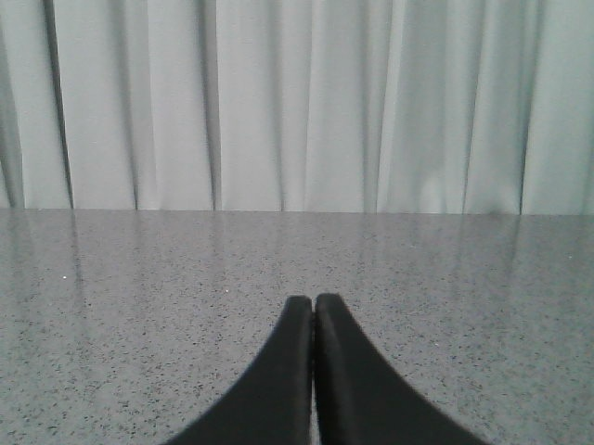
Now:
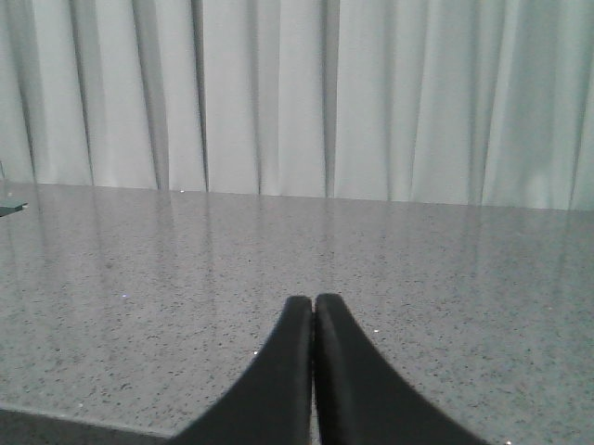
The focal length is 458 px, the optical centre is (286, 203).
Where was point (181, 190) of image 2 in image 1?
[39, 208]
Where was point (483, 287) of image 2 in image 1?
[367, 319]
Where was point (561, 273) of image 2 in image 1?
[451, 294]
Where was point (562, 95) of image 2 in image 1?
[452, 95]
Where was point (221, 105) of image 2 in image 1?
[83, 106]
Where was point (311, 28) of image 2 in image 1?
[184, 18]
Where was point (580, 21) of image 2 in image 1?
[467, 18]
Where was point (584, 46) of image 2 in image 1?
[471, 45]
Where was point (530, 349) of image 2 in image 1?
hidden
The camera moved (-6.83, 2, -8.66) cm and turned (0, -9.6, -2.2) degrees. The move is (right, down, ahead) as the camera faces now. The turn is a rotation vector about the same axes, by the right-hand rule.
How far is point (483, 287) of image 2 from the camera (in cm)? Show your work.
Match in image 1: (367, 319)
Lens distortion: small
Without the rotation = (367, 319) rotated by (0, 9.6, 2.2) degrees = (444, 329)
Disparity in y = 329 - 287 = 42 px
Pixels from centre = 329 - 203 = 126 px
Depth = (focal length * move down - pixels from centre * move ahead) / disparity = (458 * 2 - 126 * (-8.66)) / 42 = (916 - (-1091.16)) / 42 = 2007.16 / 42 = 47.8 cm
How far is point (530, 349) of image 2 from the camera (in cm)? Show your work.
Match in image 1: hidden, so can't triangulate
Depth ≈ 36.9 cm
